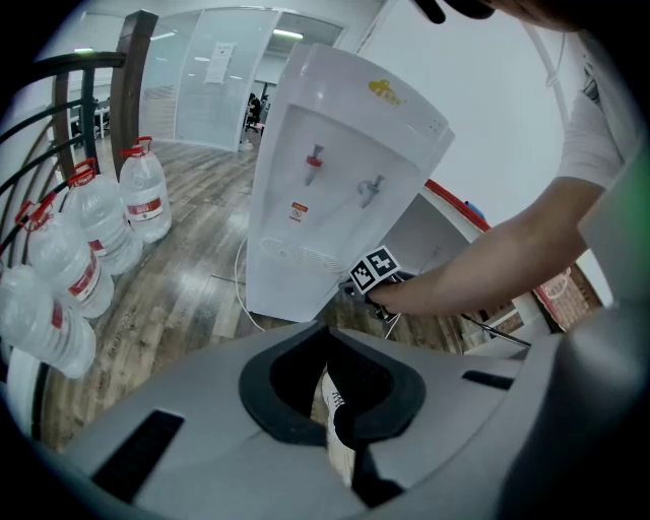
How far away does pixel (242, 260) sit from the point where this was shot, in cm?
81.0 cm.
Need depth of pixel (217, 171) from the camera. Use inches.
55.2 in.
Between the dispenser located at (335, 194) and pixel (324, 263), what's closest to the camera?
The dispenser located at (335, 194).
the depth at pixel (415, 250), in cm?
101.0 cm.
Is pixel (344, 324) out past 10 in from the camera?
Yes.
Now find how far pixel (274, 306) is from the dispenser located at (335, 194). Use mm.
499 mm.
